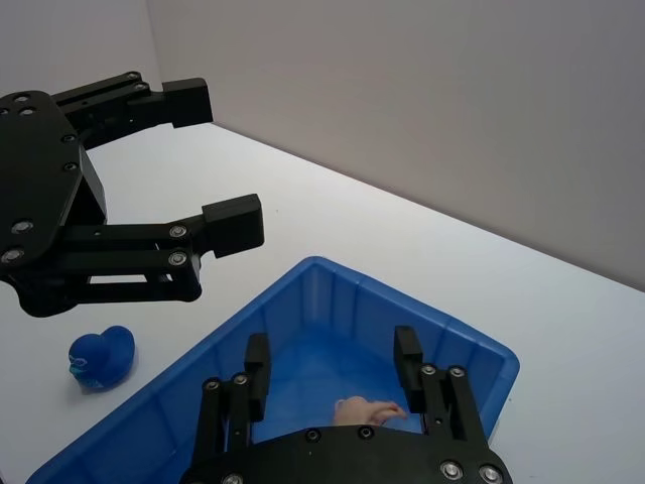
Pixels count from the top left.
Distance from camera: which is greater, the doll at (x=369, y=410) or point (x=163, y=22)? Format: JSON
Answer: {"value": "point (x=163, y=22)"}
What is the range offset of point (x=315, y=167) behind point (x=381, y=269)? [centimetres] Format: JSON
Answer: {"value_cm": 18.0}
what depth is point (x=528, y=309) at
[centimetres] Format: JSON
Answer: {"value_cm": 39.7}
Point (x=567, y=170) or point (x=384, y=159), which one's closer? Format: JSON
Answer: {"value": "point (x=567, y=170)"}
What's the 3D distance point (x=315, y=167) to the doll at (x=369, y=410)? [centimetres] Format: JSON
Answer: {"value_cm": 42.2}
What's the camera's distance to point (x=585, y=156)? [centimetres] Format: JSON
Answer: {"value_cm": 40.6}
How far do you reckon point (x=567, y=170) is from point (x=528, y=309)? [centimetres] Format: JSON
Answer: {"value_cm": 15.7}
